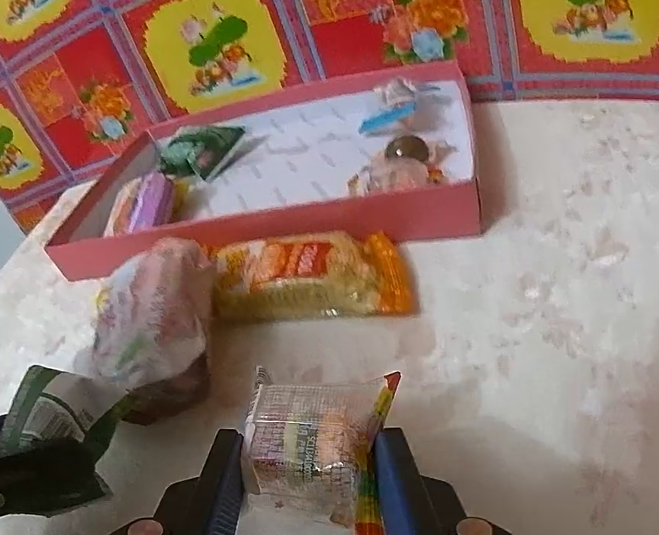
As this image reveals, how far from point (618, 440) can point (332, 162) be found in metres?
0.24

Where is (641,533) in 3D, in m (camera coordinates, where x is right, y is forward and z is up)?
(0.097, 0.103, -0.078)

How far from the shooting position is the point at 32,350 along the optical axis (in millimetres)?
257

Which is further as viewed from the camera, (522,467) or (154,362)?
(154,362)

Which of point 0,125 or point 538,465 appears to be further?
point 0,125

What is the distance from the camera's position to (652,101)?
0.28 metres

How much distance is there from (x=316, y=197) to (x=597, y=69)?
9.47 inches

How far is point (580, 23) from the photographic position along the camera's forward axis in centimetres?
27.3

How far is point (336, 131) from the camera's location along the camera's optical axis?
1.135 feet

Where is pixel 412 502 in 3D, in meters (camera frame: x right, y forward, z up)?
(0.017, 0.083, -0.046)

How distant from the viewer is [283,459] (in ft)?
0.35

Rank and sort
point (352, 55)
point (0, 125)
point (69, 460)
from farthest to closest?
1. point (0, 125)
2. point (352, 55)
3. point (69, 460)

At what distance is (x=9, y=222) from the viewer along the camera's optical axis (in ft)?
1.76

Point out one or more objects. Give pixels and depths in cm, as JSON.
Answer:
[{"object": "round pale table", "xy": [656, 344], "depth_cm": 14.8}, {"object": "orange noodle pack", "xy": [313, 279], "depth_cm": 20.0}]

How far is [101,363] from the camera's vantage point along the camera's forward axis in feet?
0.56

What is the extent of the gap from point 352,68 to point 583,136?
18.0cm

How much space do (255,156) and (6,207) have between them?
1.300 ft

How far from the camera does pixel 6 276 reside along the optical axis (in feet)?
1.14
